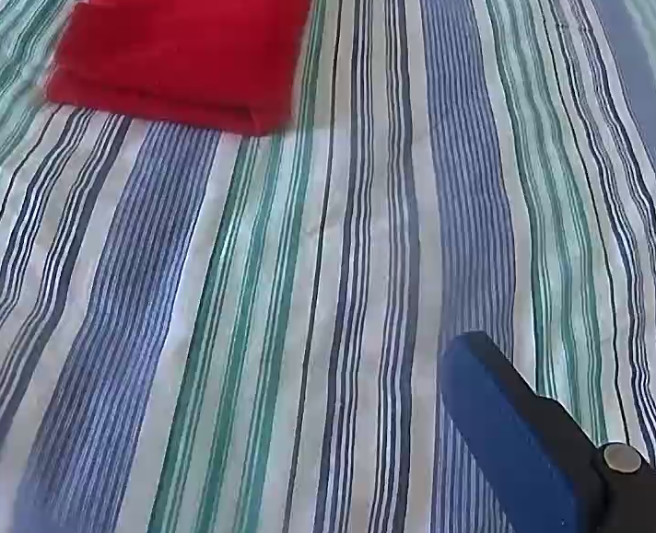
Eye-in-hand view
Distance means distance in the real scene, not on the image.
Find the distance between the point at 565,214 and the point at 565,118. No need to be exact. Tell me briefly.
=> My estimate is 4 inches.
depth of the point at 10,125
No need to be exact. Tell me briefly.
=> Around 14 inches.
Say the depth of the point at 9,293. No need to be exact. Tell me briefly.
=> Approximately 12 inches.
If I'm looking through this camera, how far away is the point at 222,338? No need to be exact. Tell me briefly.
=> It's roughly 12 inches from the lens.
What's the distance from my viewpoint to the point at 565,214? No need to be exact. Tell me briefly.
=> Around 15 inches.
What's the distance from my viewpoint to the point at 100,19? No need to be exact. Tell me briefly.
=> The camera is 15 inches from the point at 100,19.
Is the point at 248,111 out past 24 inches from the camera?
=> no
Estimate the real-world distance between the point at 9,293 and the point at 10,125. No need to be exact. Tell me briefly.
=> I get 6 inches.
